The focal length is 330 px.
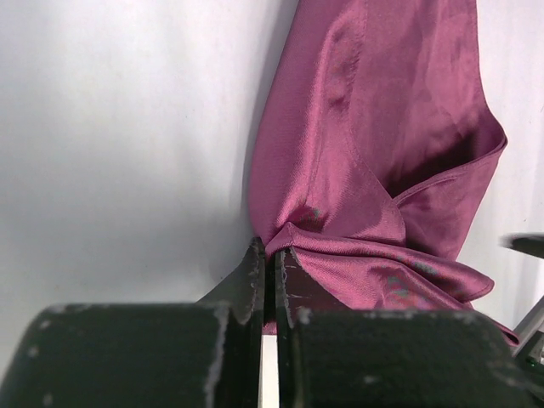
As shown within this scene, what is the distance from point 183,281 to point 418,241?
0.561 feet

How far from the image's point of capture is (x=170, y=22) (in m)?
0.118

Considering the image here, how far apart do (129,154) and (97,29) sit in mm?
40

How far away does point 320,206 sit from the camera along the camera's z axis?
6.46 inches

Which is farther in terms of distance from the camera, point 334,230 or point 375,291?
point 375,291

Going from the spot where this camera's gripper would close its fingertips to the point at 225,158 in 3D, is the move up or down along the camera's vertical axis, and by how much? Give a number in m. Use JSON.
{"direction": "up", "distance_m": 0.036}

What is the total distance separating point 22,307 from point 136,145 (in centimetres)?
6.3

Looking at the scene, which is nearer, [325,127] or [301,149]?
[301,149]

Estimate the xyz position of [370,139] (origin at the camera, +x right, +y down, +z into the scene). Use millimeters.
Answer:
(56, -36, 190)

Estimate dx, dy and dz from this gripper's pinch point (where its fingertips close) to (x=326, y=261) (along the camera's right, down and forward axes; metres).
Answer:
(0.028, 0.010, 0.009)

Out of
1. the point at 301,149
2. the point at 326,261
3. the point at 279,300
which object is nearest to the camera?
the point at 279,300

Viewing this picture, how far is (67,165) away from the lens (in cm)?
10.5

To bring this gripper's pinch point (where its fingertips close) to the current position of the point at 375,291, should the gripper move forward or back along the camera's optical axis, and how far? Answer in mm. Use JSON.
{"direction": "forward", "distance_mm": 46}

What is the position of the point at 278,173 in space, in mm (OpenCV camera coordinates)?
(2, -12, 139)

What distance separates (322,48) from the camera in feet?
0.462

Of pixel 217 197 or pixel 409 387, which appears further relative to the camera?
pixel 217 197

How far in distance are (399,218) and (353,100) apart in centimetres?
7.7

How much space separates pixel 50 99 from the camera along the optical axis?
0.328 feet

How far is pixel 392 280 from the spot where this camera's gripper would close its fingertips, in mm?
96

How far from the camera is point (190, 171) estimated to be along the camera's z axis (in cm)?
13.2

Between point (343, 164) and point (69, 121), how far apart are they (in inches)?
4.80

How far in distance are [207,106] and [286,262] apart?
0.068 metres

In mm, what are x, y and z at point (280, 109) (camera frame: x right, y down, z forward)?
(3, -40, 141)

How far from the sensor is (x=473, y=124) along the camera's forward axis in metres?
0.264

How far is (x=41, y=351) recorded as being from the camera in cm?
3.2

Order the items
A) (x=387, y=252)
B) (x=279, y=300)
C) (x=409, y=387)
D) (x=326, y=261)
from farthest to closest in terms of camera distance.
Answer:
(x=387, y=252) → (x=326, y=261) → (x=279, y=300) → (x=409, y=387)

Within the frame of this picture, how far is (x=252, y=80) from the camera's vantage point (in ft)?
0.470
